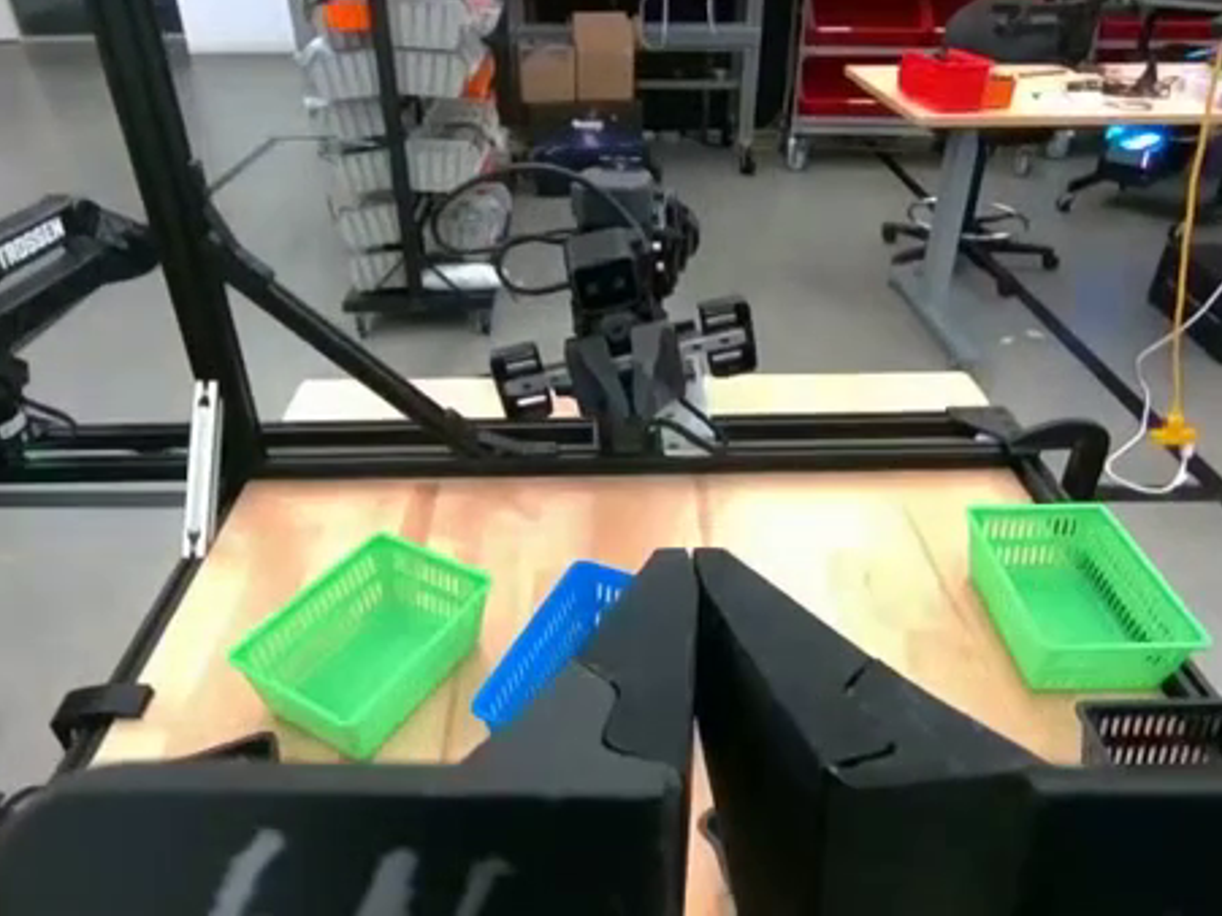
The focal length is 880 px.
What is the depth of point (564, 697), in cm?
6.7
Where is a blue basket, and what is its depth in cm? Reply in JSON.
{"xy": [589, 589], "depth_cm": 63.1}
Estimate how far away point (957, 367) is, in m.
2.779
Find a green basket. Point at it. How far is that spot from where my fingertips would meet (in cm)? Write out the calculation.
Where the fingertips would meet: pixel (689, 586), depth ~ 10.9 cm
Green basket: pixel (361, 646), depth ~ 64.2 cm
Forward = object depth - fingertip depth = 64.2 - 10.9 = 53.3 cm
Right of the fingertips ~ -18.8 cm
Down from the fingertips ~ 13.5 cm
Total distance = sqrt(forward**2 + right**2 + down**2) = sqrt(53.3**2 + (-18.8)**2 + 13.5**2) = 58.1 cm
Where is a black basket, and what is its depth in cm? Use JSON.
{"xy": [1161, 730], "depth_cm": 52.7}
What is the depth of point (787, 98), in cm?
446.8
